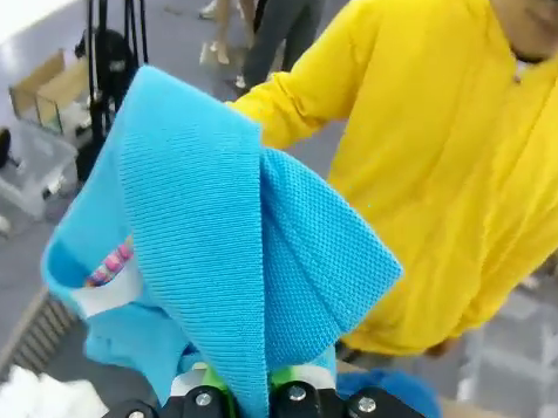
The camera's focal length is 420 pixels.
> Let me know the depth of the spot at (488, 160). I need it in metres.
0.554 m
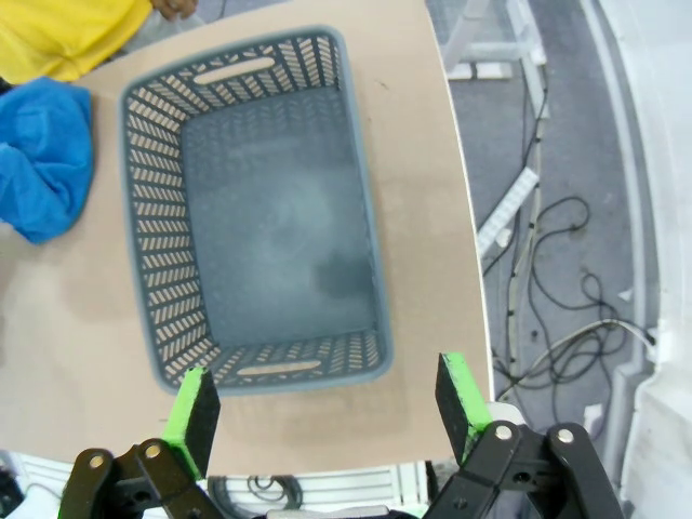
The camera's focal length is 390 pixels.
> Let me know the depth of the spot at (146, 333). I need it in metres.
0.325 m
